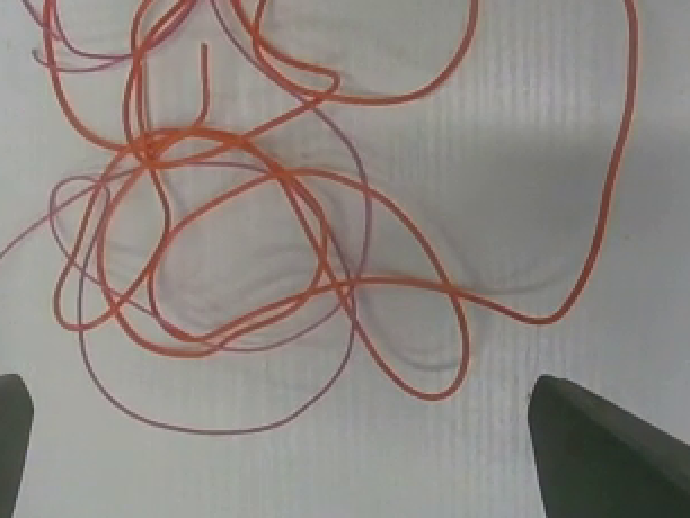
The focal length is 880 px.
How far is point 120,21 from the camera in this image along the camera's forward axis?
0.278 metres

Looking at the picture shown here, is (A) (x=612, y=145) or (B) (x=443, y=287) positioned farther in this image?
(B) (x=443, y=287)

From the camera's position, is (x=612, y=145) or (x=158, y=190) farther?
(x=158, y=190)

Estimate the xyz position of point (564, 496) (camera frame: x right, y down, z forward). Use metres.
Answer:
(0.033, 0.036, 0.133)

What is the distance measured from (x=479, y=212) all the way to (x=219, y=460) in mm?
122

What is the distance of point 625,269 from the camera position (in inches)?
9.62

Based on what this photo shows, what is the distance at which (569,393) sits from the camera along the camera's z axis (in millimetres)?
136

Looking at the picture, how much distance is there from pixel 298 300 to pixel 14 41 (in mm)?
131

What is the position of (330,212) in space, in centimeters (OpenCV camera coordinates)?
(-0.5, -1.4, 26.7)

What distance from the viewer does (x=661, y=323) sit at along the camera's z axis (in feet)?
0.800

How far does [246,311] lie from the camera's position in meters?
0.282

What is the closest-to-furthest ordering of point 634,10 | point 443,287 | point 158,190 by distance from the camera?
point 634,10 → point 443,287 → point 158,190

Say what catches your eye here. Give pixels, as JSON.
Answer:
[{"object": "cables", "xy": [233, 145]}]

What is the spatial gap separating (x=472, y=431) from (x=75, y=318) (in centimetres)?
14.2

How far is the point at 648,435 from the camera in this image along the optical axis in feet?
0.377

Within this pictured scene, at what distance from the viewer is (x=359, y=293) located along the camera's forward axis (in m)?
0.269

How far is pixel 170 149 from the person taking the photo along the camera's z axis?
0.921 ft

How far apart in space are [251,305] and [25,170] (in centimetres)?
9.4
